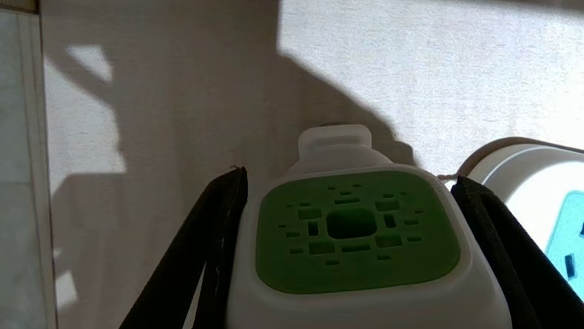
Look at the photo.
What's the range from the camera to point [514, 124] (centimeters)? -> 16.9
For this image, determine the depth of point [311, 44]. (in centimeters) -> 15.7
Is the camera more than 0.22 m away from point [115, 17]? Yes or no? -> No
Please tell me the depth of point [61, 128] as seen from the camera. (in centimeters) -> 15.1
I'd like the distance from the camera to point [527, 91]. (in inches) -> 6.6
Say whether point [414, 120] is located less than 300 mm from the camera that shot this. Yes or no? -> Yes
